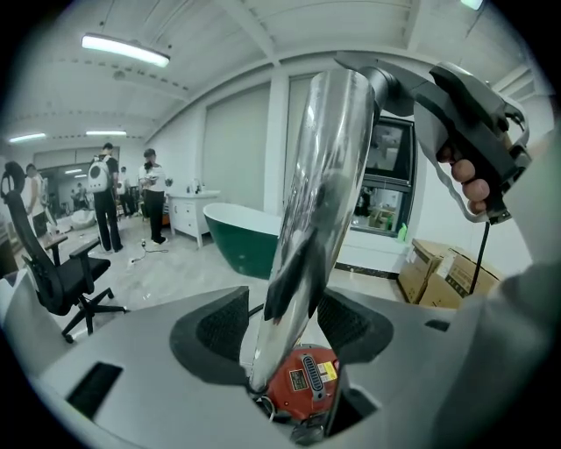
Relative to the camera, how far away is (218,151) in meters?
1.987

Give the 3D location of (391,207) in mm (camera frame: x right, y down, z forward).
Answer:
(1341, -183, 1367)

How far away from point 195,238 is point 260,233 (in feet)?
5.270

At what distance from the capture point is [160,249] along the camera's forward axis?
1505 mm

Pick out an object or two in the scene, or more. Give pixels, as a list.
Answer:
- chrome vacuum wand (320, 174)

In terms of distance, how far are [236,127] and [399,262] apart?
292.3 cm

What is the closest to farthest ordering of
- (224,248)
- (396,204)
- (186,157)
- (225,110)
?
(224,248) → (396,204) → (225,110) → (186,157)

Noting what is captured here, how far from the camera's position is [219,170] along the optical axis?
2047mm

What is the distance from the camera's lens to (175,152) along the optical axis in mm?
2243

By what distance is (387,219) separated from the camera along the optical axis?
4.655 ft

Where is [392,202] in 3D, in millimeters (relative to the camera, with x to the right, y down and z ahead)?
(1344, -247, 1350)

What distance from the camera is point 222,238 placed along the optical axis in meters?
1.140

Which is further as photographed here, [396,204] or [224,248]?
[396,204]

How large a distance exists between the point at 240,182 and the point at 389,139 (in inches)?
82.53

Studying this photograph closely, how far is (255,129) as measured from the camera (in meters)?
1.680

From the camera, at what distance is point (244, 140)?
1782 millimetres

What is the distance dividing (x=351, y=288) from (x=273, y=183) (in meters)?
1.464

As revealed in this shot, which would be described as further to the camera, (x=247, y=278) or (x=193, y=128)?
(x=193, y=128)
